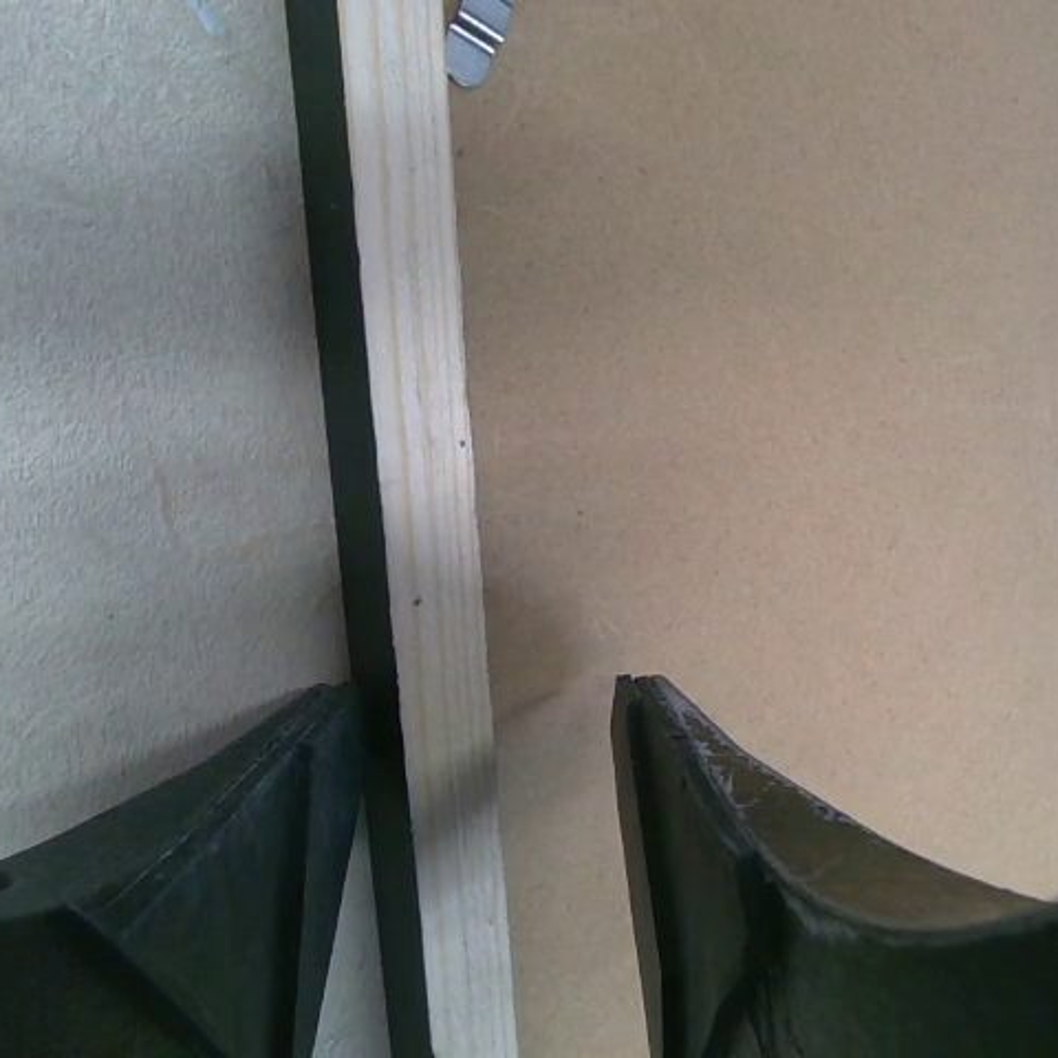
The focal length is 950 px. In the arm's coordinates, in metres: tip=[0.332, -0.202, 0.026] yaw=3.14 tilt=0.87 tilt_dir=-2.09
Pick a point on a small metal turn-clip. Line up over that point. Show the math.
Small metal turn-clip: pixel (468, 56)
Going straight down, the gripper lands at: (476, 691)
Error right in the image: about 0.001 m
Error up in the image: about 0.099 m
Image right, in the arm's axes = (cos(yaw), sin(yaw)) = (cos(3.14), sin(3.14)) = (-1.000, 0.002)
Image up, in the arm's axes = (-sin(yaw), cos(yaw)) = (-0.002, -1.000)
Move = error right * image right + error up * image up = 0.001 * (-1.000, 0.002) + 0.099 * (-0.002, -1.000) = (-0.001, -0.099) m
New position = tip + move = (0.332, -0.202) + (-0.001, -0.099) = (0.331, -0.301) m
Length of the move = sqrt((-0.001)^2 + (-0.099)^2) = 0.099 m
Lined up before moving (within 0.02 m)? 0.099 >= 0.02, so no
